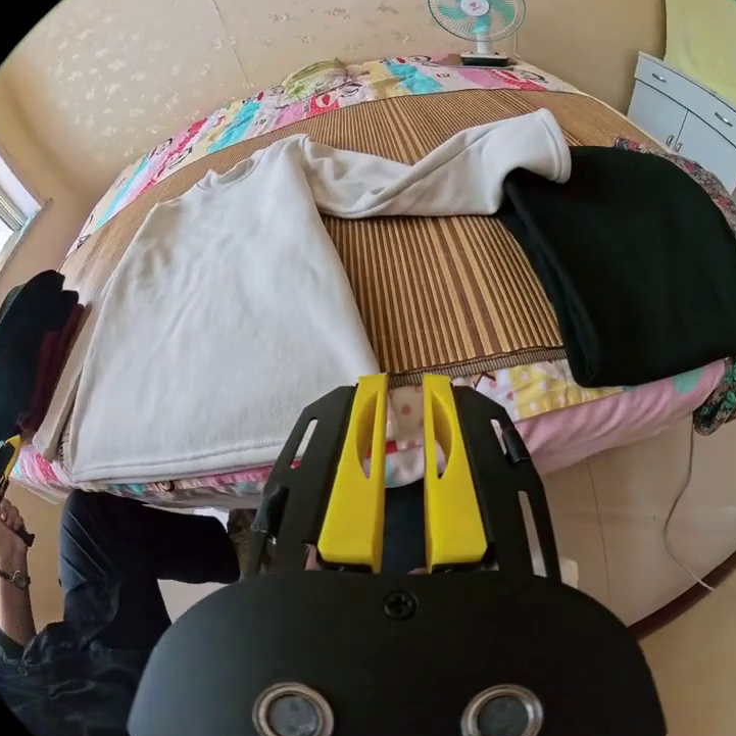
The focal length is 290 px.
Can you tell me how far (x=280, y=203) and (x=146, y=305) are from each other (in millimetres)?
262

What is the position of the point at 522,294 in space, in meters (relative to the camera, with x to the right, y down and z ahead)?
(0.156, -0.078, 0.261)

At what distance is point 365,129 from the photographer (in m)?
0.508

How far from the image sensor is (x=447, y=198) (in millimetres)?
314

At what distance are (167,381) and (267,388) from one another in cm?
15.3

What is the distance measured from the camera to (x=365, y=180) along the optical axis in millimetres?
382

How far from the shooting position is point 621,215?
0.217 m

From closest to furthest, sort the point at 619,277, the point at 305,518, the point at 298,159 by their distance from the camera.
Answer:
the point at 305,518 < the point at 619,277 < the point at 298,159

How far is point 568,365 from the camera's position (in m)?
0.223

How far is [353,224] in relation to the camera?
357 mm

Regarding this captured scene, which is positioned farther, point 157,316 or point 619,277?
point 157,316

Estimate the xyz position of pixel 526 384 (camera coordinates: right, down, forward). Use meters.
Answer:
(0.137, 0.013, 0.224)

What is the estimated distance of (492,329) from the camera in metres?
0.251

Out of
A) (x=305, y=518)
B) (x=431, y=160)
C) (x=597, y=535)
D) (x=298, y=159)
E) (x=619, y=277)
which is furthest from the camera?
(x=597, y=535)

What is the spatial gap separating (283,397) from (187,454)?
0.427ft

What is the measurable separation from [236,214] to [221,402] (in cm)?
32.3

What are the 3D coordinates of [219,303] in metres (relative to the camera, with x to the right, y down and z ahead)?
(-0.185, -0.081, 0.330)

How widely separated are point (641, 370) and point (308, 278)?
0.337 metres

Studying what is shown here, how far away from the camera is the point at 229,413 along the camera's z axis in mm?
266

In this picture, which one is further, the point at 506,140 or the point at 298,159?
the point at 298,159

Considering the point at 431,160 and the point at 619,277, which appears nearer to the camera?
the point at 619,277

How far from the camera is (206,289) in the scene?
35.0cm

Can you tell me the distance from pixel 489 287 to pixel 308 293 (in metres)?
0.186
